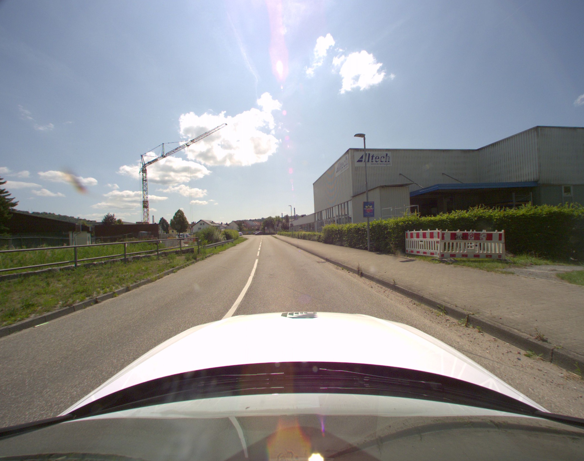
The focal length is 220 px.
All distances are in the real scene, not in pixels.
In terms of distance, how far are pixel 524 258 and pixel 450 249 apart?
227 cm

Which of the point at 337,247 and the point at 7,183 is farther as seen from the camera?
the point at 7,183

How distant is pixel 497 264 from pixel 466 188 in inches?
569

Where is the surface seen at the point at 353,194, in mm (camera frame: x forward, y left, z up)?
(21785, -5739, 3449)

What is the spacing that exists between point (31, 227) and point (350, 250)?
159 ft

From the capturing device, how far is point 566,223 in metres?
9.33

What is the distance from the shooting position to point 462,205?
23.6 metres

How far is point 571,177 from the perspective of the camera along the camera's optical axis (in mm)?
19169

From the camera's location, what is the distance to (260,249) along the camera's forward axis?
19.2m

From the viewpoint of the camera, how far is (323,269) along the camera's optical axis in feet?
28.3

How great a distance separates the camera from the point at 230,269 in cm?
924

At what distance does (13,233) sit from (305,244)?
44.4 meters

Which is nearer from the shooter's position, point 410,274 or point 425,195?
point 410,274

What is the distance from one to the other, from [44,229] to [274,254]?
42794mm

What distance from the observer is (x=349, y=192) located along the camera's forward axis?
22508mm

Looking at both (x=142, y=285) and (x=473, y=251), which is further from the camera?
(x=473, y=251)

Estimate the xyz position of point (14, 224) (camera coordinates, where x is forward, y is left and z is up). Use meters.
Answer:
(32.55, 42.03, 0.73)

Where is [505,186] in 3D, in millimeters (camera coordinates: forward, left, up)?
(18352, -17549, 3549)

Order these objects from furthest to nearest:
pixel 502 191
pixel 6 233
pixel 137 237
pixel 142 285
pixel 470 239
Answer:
pixel 137 237 > pixel 6 233 > pixel 502 191 > pixel 470 239 > pixel 142 285

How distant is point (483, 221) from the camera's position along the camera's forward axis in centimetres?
943

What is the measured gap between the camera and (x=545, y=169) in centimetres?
1878

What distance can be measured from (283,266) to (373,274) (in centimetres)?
402

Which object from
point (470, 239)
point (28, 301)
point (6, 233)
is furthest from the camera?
point (6, 233)
